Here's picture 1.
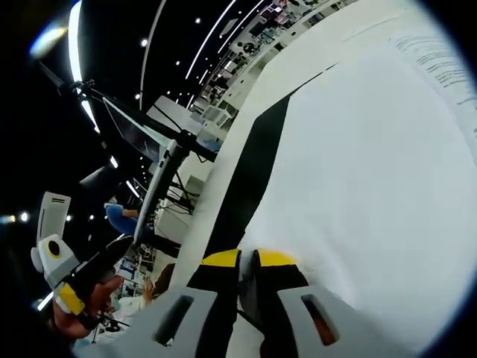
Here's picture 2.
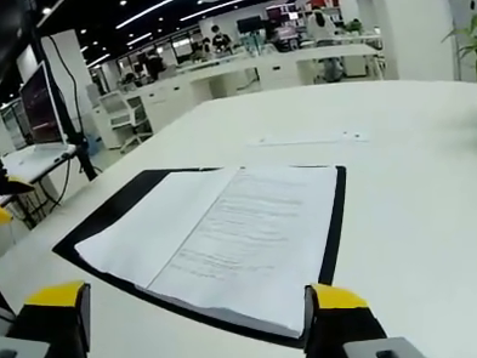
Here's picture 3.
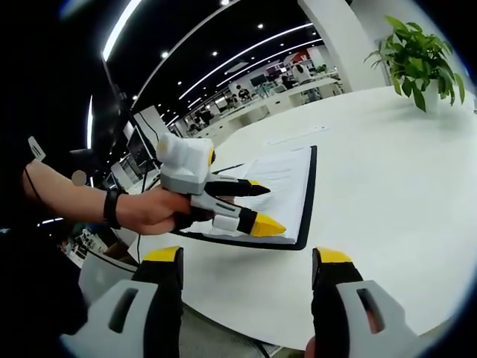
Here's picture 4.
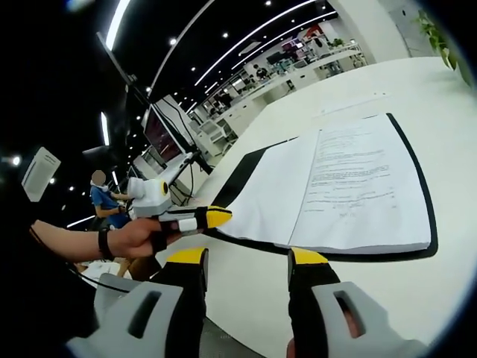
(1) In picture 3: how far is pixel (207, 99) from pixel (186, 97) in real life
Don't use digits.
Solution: Eighty-two centimetres.
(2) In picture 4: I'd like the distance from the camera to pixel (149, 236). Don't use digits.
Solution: Twenty-four centimetres.
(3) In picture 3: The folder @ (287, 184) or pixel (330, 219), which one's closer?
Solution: Pixel (330, 219).
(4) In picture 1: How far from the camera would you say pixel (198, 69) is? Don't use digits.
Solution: Four hundred sixteen centimetres.
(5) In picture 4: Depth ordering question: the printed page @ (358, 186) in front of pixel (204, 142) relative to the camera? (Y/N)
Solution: Y.
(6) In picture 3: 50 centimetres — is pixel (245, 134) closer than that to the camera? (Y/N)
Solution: N.
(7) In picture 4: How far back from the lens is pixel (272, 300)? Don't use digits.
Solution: Fifteen centimetres.
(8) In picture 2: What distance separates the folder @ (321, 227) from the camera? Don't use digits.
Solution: Thirty-one centimetres.
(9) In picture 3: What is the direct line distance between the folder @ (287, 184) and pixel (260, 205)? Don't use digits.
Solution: Seven centimetres.
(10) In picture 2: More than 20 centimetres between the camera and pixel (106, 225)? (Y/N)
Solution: Y.
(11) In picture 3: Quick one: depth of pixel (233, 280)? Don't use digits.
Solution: Twenty-one centimetres.
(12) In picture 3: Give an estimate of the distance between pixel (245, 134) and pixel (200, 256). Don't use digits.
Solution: Eighty-six centimetres.
